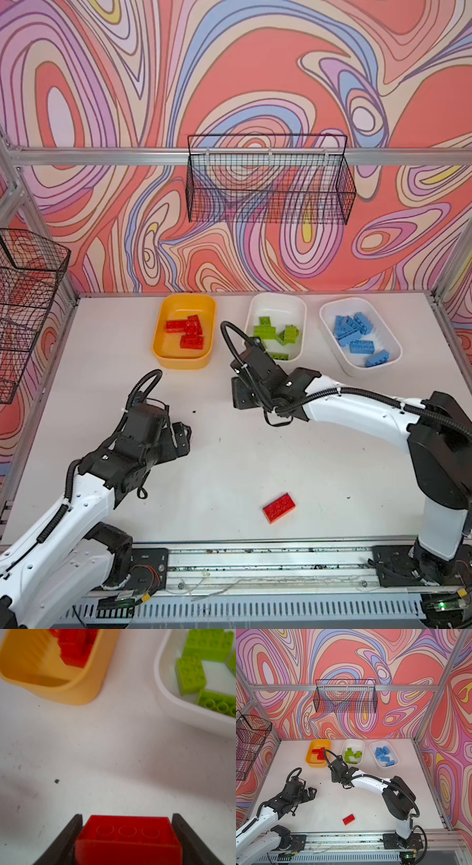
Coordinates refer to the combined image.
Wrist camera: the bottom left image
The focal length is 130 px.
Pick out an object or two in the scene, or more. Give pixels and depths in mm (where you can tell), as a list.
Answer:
- yellow tub [75, 690]: 186 mm
- red brick [126, 835]

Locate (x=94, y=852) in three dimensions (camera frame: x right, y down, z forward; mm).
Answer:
(-11, 46, 63)

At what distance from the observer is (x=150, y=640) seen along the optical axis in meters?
0.233

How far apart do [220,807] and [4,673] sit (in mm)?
356

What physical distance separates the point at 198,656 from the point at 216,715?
0.112 m

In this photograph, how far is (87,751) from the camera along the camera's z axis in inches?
8.74

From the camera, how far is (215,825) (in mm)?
164

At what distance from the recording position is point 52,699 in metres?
0.223

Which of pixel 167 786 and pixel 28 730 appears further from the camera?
pixel 28 730

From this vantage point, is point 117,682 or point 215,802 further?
point 117,682

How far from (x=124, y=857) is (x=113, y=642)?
27.1 centimetres

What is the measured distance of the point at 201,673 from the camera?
0.596 ft

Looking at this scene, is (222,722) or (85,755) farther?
(85,755)

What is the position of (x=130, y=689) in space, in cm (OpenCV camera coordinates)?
(2.2, -9.3, 22.5)

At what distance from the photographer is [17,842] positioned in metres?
0.218

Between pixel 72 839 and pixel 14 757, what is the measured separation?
245 mm

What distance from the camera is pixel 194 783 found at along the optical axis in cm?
17.8

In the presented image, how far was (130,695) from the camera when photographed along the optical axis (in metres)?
0.224
